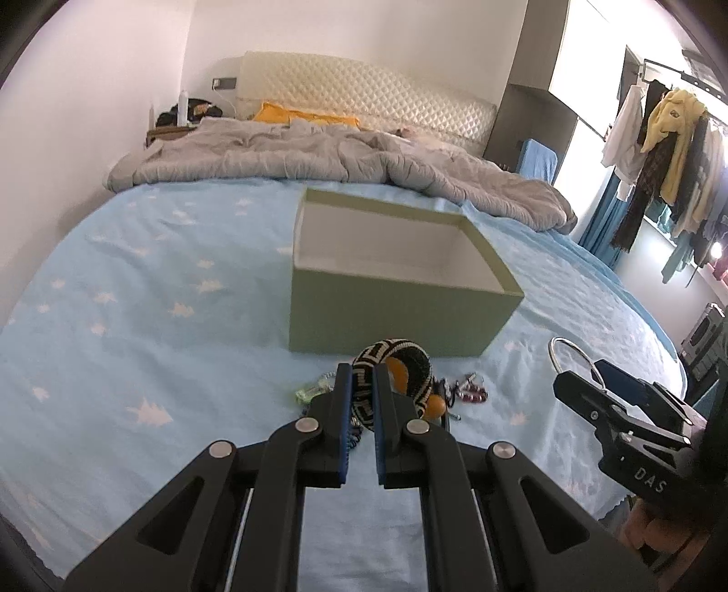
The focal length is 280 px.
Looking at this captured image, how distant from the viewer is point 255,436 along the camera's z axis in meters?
0.200

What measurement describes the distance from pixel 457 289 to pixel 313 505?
216 millimetres

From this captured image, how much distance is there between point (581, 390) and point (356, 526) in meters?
0.179

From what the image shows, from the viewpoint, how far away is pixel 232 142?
71.3 cm

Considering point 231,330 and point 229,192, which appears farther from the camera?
point 229,192

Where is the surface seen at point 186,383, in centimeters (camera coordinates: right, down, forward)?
(-16.3, 7.8, 21.6)

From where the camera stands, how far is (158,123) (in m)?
1.065

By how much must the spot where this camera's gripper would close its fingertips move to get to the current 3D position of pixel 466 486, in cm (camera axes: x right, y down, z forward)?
(2.3, 0.6, -8.2)

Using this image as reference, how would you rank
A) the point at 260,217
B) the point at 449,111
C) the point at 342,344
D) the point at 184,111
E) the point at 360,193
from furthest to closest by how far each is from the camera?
the point at 449,111, the point at 184,111, the point at 360,193, the point at 260,217, the point at 342,344

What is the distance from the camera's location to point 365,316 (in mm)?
251

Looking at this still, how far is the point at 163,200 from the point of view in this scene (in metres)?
0.467

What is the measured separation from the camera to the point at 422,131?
1554 millimetres

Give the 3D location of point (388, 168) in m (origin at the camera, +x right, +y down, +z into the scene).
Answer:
(0.074, -0.359, 0.704)

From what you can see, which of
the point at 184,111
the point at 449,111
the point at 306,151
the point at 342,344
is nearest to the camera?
the point at 342,344

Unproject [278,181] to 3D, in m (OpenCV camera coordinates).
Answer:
(-0.203, -0.291, 0.626)

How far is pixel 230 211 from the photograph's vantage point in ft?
1.543

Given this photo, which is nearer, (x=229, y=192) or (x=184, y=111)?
(x=229, y=192)

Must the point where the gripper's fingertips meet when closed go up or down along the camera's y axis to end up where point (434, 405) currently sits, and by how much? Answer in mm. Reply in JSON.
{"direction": "down", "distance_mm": 61}

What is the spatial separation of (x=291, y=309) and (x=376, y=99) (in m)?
1.696

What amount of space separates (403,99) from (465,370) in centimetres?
173.2

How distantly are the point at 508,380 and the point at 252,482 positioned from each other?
331mm

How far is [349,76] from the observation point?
1.279m

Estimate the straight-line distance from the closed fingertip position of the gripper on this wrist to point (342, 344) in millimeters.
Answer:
146

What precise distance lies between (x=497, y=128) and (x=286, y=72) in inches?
58.22

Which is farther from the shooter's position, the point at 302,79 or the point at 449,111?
the point at 449,111

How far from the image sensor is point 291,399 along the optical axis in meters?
0.235

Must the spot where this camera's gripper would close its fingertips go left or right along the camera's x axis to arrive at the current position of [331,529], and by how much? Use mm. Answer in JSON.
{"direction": "left", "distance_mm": 22}
